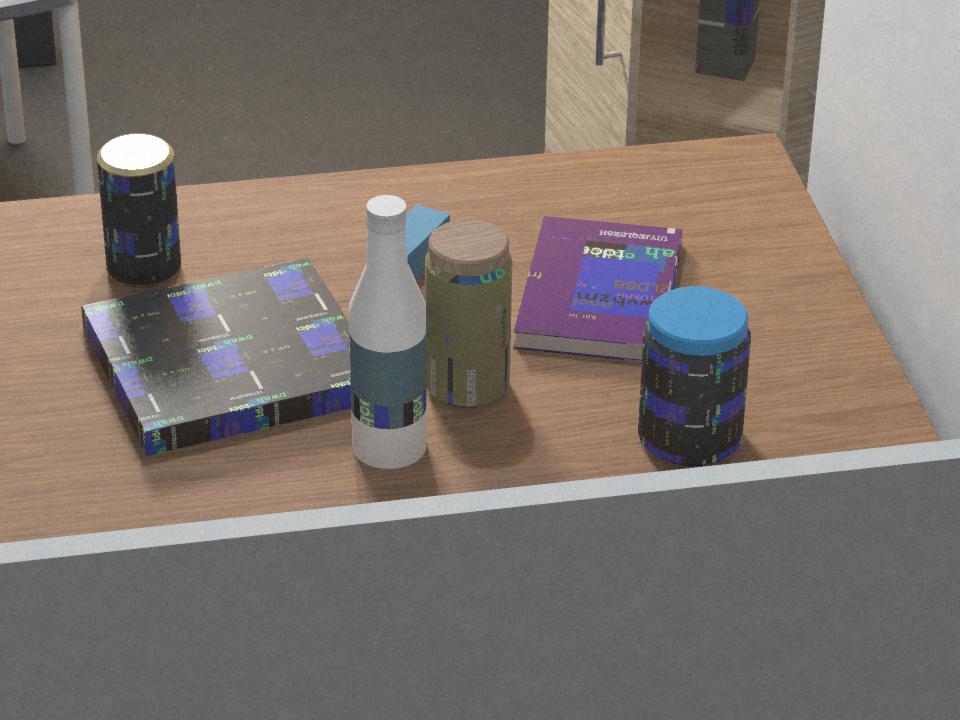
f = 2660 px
**Question:** Give me the range from the camera to the box seen at [224, 354]. Report lengths in centimeters.
**Answer:** 221

**Question:** Find the depth of the jar seen at [694, 376]. Report lengths in centimeters.
**Answer:** 208

**Question:** how far between the jar seen at [694, 376] and the book seen at [595, 287]
Report lengths in centimeters.
**Answer:** 25

